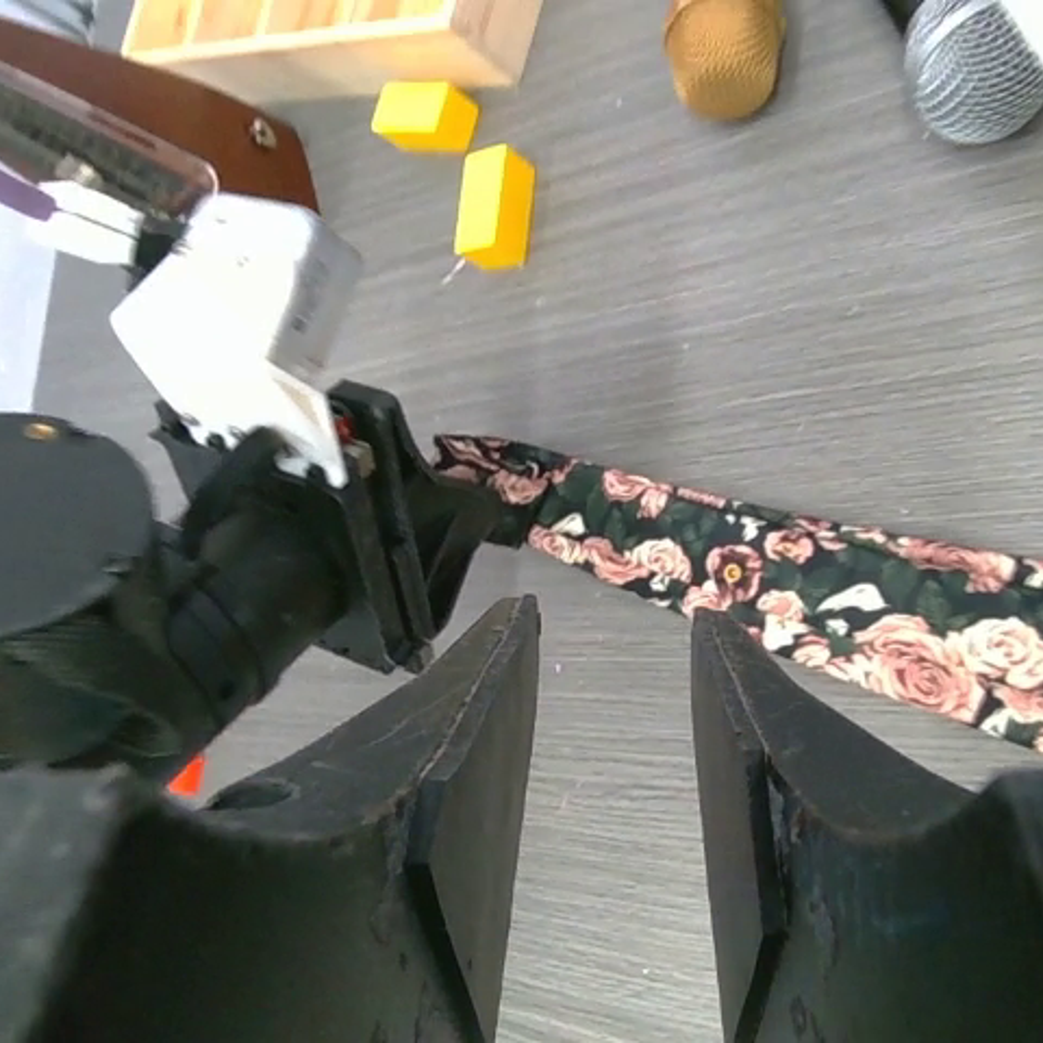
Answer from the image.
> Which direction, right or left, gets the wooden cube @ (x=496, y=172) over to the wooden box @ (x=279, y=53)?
left
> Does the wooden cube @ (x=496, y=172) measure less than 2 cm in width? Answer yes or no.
no
